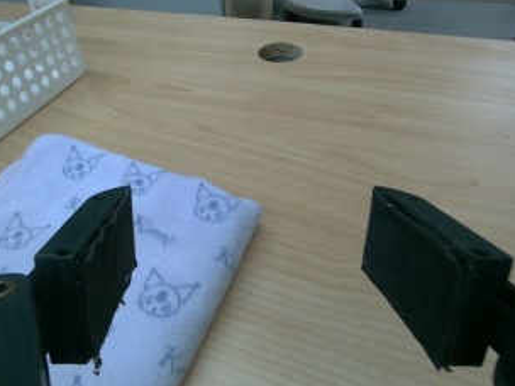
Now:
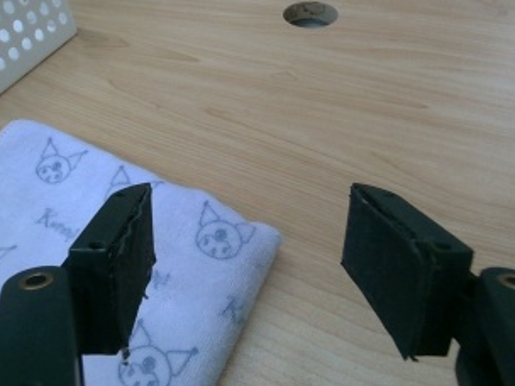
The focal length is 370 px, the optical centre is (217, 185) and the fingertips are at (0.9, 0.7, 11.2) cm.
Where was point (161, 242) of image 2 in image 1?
[167, 213]
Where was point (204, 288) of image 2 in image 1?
[202, 243]
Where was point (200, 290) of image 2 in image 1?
[199, 245]
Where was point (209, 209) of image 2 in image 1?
[203, 188]
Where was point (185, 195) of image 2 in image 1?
[184, 180]
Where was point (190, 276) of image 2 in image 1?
[191, 236]
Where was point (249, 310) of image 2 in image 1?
[238, 262]
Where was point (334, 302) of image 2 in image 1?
[306, 258]
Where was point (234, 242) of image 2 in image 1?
[224, 210]
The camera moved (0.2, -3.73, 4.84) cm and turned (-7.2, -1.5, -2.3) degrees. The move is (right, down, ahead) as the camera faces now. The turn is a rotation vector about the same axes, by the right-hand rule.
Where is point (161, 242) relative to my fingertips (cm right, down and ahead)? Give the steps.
Match in image 1: (167, 213)
Lens distortion: small
Corrected for the turn = (167, 213) rotated by (7.2, 1.5, 2.3) degrees = (177, 165)
Disparity in y = 165 - 242 = -77 px
Pixels from centre = 165 - 185 = -20 px
Depth = (focal length · move down - pixels from centre · move ahead) / disparity = (370 · (-3.73) - (-20) · 4.84) / (-77) = (-1380.1 - (-96.8)) / (-77) = -1283.3 / (-77) = 16.7 cm
Right of the camera = (x - centre x) · depth / focal length = (161 - 217) · 16.7 / 370 = -2.5 cm
Down from the camera = (y - centre y) · depth / focal length = (242 - 185) · 16.7 / 370 = 2.6 cm
Offset = (right, down, depth) - fingertips = (-2.5, 2.6, 16.7) - (0.9, 0.7, 11.2) = (-3.4, 1.9, 5.5) cm
Between the fingers? no
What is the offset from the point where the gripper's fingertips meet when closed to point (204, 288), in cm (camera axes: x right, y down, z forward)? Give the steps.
Match in image 1: (202, 243)
Lens distortion: small
Corrected for the turn = (202, 243) rotated by (7.2, 1.5, 2.3) degrees = (210, 196)
Disparity in y = 196 - 288 = -92 px
Pixels from centre = 196 - 185 = 11 px
Depth = (focal length · move down - pixels from centre · move ahead) / disparity = (370 · (-3.73) - 11 · 4.84) / (-92) = (-1380.1 - 53.24) / (-92) = -1433.34 / (-92) = 15.6 cm
Right of the camera = (x - centre x) · depth / focal length = (204 - 217) · 15.6 / 370 = -0.5 cm
Down from the camera = (y - centre y) · depth / focal length = (288 - 185) · 15.6 / 370 = 4.3 cm
Offset = (right, down, depth) - fingertips = (-0.5, 4.3, 15.6) - (0.9, 0.7, 11.2) = (-1.4, 3.6, 4.4) cm
Between the fingers? no
